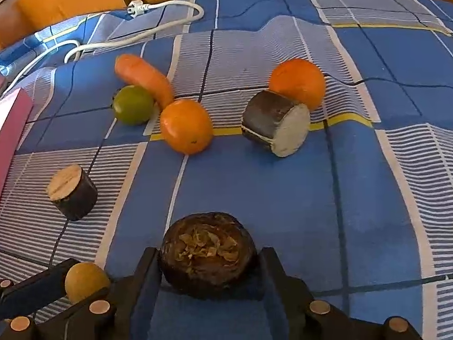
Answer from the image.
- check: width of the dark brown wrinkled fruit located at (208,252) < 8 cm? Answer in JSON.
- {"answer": true}
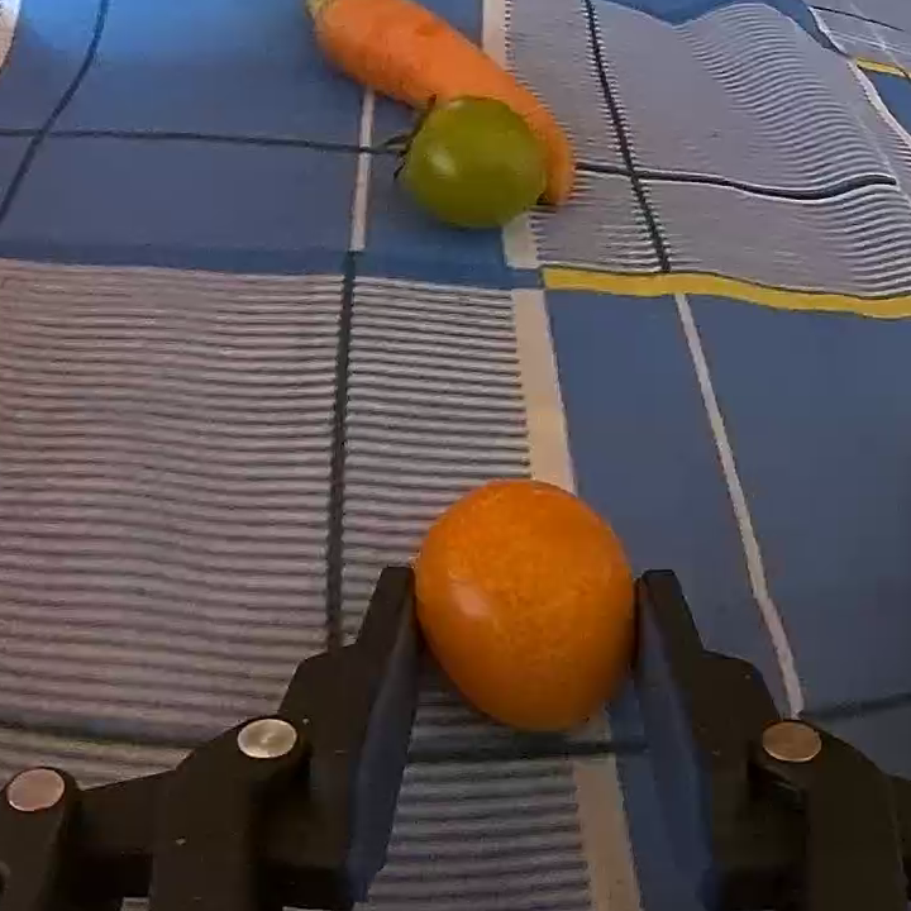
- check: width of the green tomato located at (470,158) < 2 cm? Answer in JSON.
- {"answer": false}
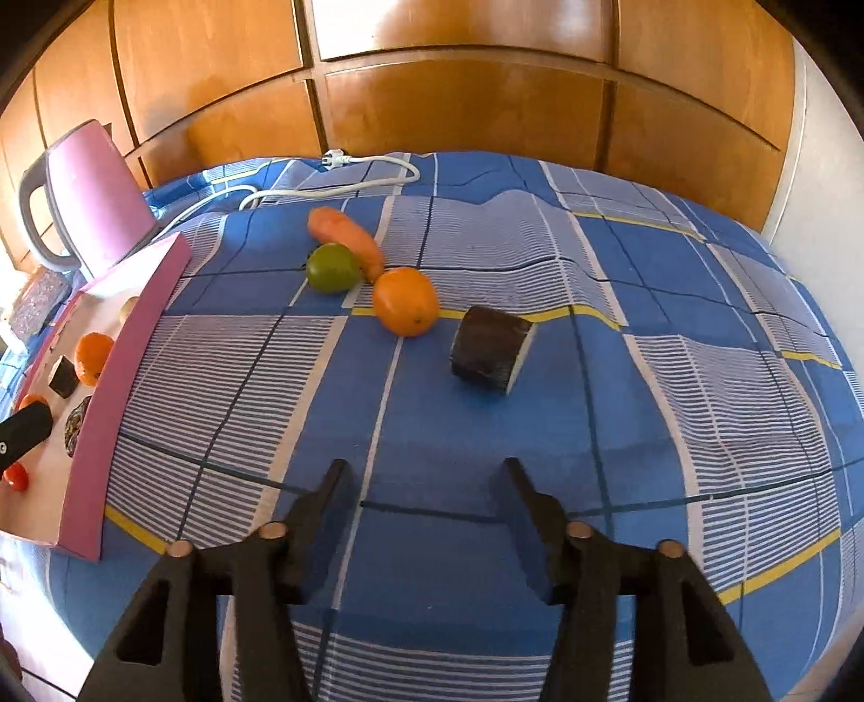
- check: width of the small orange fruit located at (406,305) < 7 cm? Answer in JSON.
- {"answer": true}
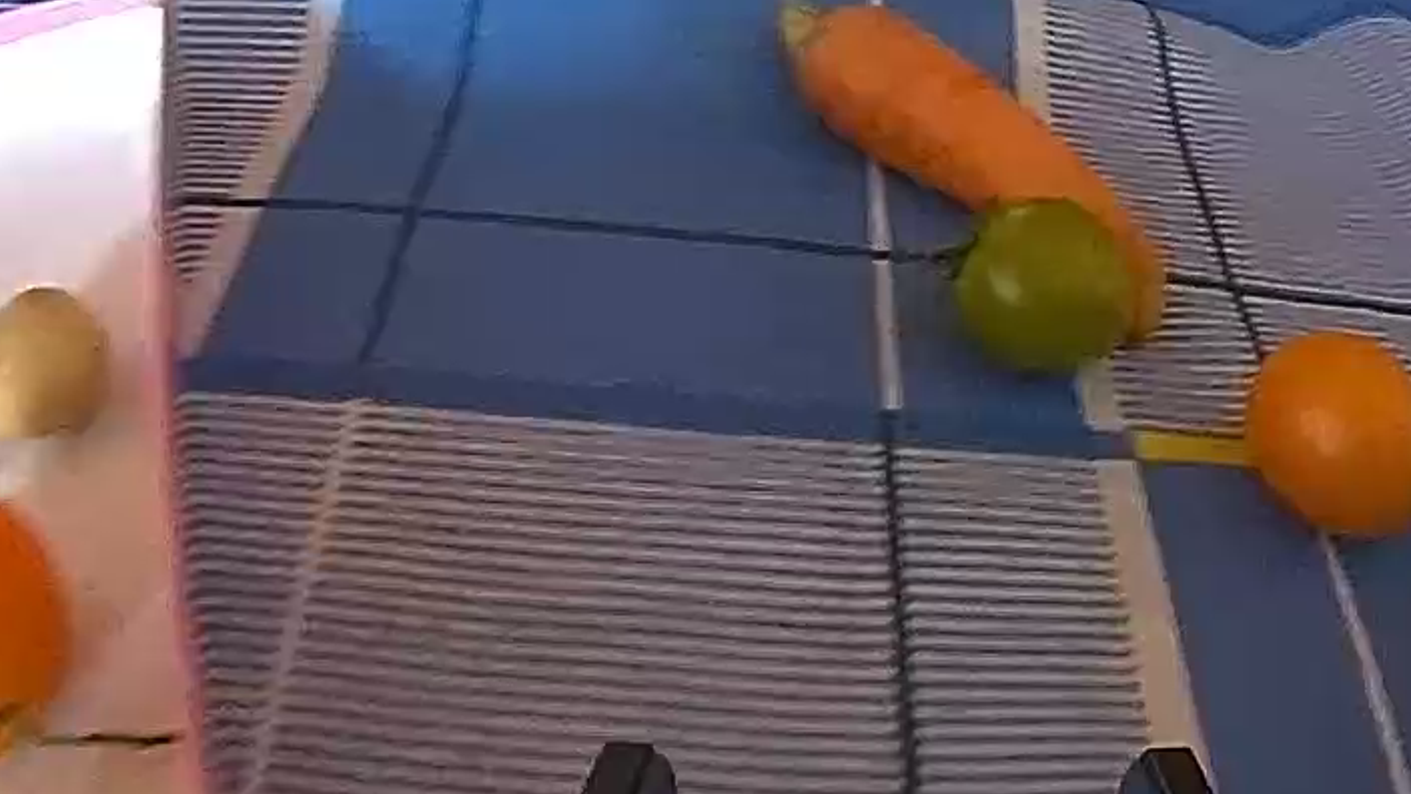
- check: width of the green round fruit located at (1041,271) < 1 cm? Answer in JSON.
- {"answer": false}
